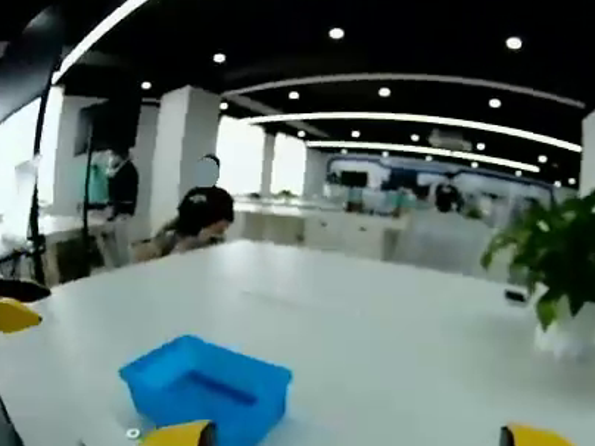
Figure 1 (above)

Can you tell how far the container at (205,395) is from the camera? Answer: about 32.0 centimetres
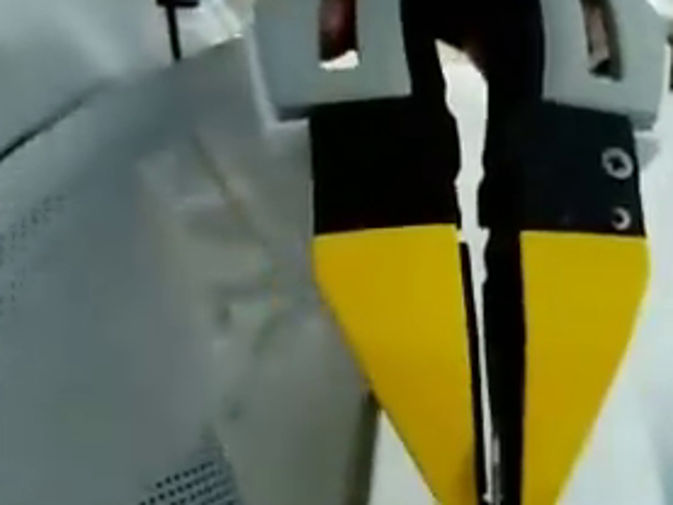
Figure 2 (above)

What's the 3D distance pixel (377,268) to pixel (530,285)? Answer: about 2.2 centimetres
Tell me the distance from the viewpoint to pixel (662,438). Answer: about 18.5 centimetres
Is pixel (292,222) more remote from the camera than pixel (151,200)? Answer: yes
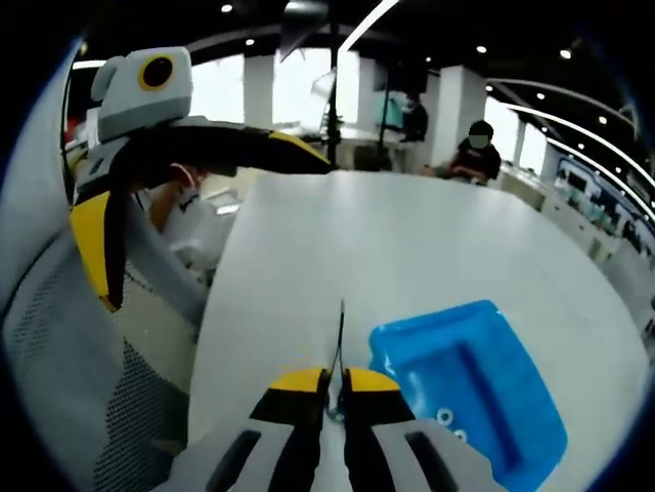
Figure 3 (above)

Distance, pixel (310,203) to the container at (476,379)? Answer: about 40.5 centimetres
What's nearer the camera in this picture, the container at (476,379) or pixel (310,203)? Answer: the container at (476,379)
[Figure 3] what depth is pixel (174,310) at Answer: about 18.7 centimetres
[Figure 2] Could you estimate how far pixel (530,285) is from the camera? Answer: about 6.9 centimetres
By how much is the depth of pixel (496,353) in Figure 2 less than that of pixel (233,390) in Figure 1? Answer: 25.5 centimetres
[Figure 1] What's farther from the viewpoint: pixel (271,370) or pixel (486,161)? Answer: pixel (486,161)
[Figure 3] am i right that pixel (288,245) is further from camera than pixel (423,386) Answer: yes
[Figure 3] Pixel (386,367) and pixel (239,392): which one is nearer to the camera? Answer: pixel (386,367)
